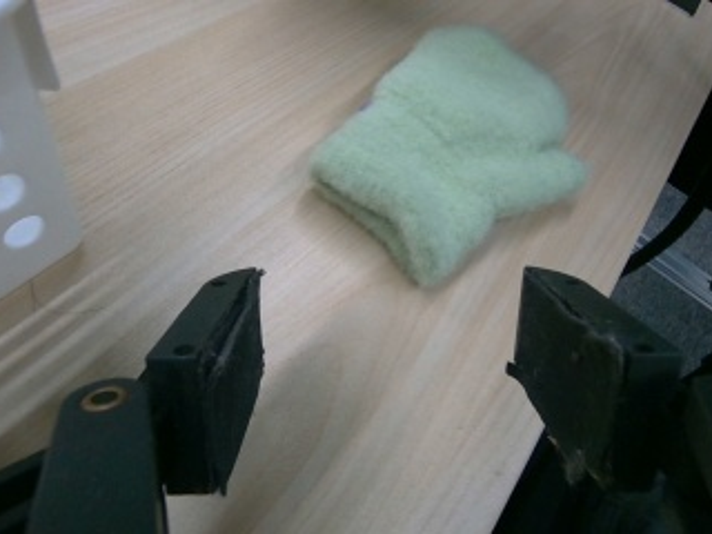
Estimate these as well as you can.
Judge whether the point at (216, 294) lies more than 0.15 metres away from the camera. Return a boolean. False
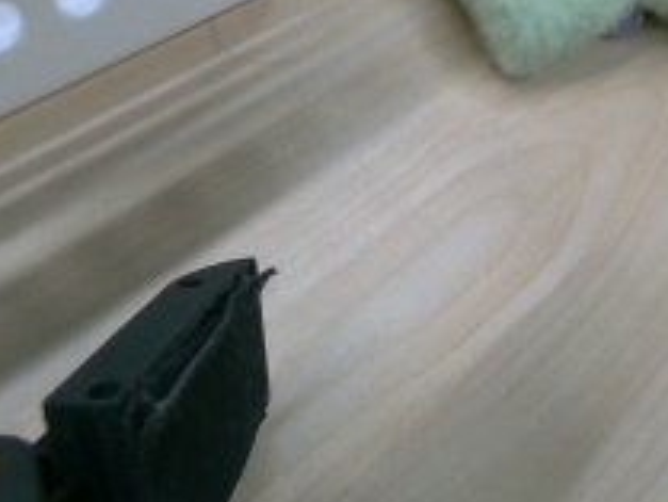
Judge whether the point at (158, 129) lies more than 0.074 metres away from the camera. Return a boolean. True
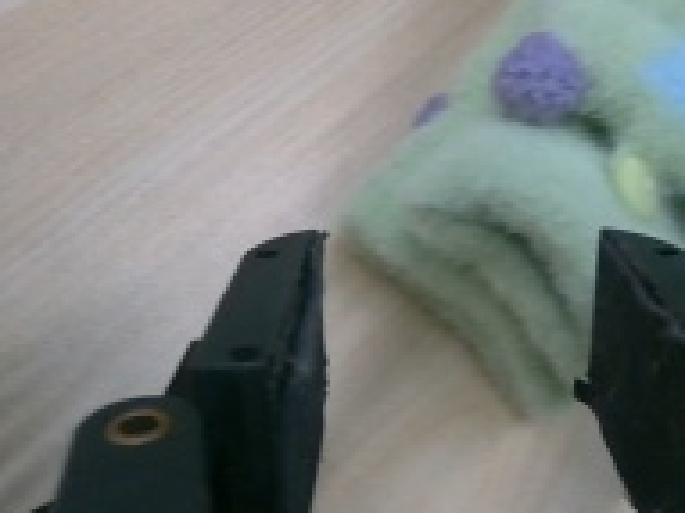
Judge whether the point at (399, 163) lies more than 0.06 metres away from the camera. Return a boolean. True
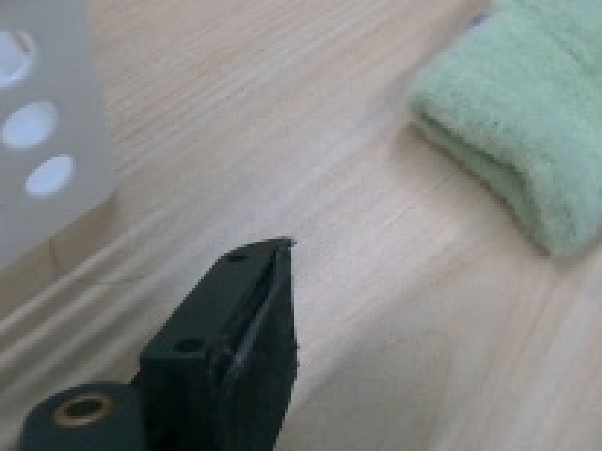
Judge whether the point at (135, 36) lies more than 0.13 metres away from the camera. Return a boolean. True
